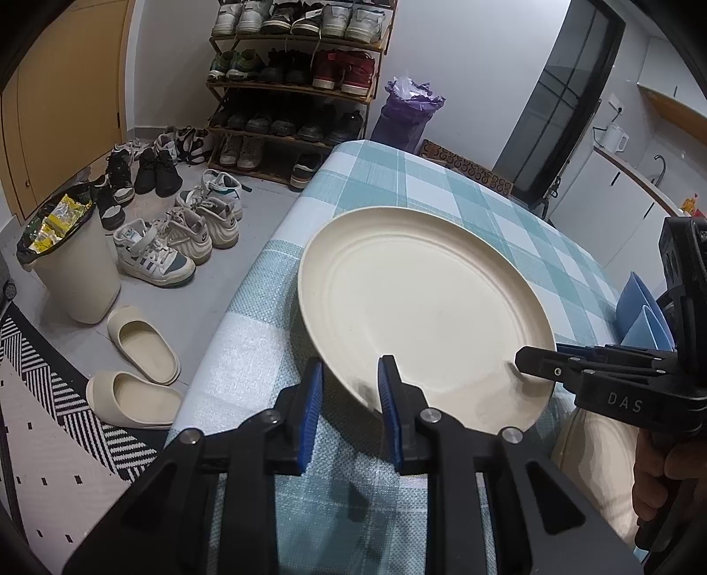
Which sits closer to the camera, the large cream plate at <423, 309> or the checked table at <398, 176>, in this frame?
the large cream plate

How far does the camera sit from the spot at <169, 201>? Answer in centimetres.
~82.6cm

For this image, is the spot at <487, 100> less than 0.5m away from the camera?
nope

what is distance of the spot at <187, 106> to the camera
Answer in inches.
~40.6in

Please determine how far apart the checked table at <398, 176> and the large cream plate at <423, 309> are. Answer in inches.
~9.3in

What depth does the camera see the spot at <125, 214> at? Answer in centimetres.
~70.7cm

